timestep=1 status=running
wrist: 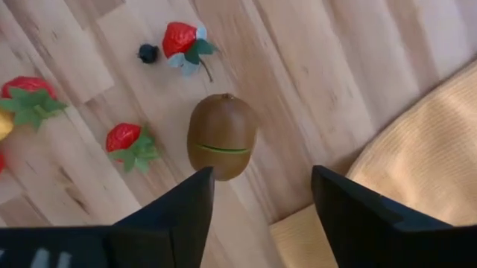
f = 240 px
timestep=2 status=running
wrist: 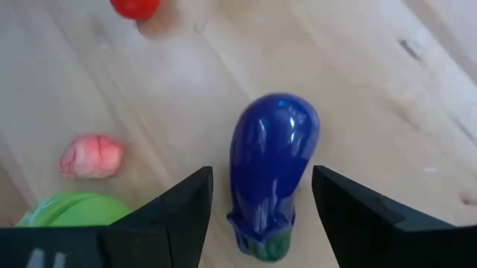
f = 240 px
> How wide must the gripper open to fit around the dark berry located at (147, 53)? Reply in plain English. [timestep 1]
That'd be about 0.015 m.
